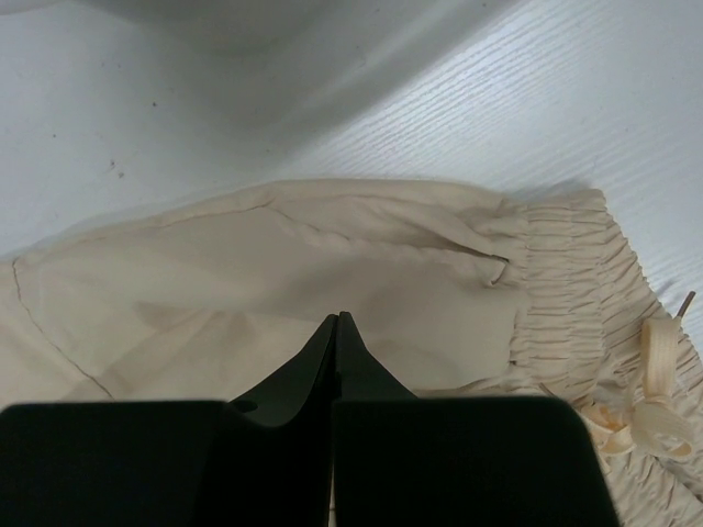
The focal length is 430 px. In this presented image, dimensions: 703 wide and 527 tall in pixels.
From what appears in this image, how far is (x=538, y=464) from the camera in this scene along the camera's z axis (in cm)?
3.0

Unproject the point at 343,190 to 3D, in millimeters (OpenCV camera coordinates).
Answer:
(-5, -40, 225)

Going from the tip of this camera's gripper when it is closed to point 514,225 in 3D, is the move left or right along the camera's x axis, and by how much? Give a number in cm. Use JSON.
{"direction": "right", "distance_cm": 7.9}

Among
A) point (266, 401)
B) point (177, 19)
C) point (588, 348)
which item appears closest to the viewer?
point (266, 401)

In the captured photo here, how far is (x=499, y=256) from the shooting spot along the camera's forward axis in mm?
200

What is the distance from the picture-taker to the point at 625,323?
212 millimetres

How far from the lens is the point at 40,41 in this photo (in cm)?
24.2

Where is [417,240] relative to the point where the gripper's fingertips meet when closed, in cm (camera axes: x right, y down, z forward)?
(3.6, -3.2, 6.2)

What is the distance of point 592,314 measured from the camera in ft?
0.65

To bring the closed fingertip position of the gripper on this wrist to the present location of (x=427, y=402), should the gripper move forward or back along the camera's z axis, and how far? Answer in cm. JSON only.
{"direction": "back", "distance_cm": 11.5}

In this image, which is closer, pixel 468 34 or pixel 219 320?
pixel 468 34

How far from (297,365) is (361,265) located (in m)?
0.12

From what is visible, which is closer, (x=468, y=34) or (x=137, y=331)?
(x=468, y=34)

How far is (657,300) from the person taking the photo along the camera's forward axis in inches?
8.28

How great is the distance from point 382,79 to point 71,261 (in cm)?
19.5

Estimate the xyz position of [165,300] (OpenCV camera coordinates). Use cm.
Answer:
(-10.0, 1.8, 22.9)

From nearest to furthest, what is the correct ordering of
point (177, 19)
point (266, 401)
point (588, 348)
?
point (266, 401) < point (588, 348) < point (177, 19)

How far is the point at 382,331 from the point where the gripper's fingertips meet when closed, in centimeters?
6.3

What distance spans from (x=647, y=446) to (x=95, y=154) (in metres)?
0.31

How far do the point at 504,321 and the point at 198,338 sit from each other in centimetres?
16.5

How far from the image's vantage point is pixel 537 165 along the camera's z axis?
208 millimetres

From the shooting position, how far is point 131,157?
0.809 feet

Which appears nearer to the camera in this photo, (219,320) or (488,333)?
(488,333)

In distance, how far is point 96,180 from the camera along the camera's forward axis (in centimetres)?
25.3

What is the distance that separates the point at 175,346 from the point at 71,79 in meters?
0.16

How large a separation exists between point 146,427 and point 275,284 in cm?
18.8

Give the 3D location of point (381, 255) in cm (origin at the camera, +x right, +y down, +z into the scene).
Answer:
(1.4, -0.6, 21.0)
